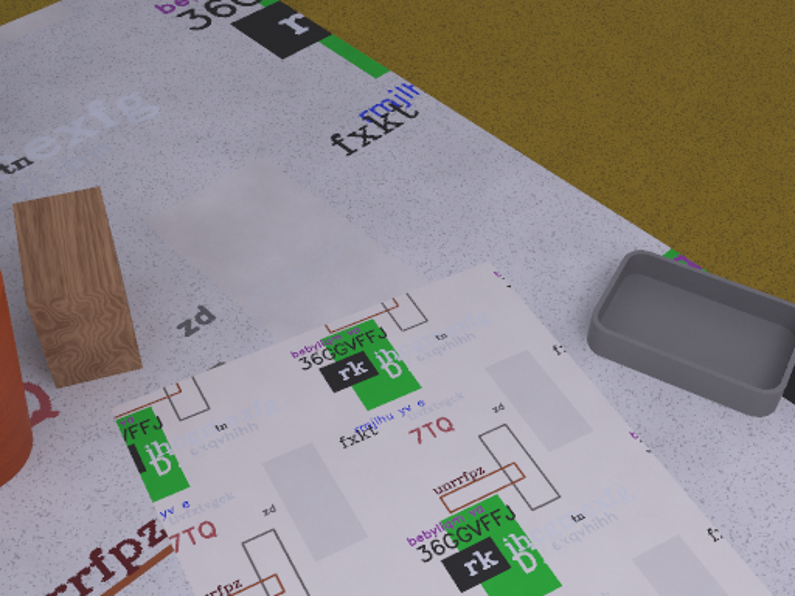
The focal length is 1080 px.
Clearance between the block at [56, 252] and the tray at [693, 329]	22 cm
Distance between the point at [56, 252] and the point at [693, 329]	31 cm
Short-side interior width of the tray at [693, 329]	6 cm
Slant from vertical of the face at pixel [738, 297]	1 degree
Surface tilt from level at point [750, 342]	0 degrees
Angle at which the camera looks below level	47 degrees
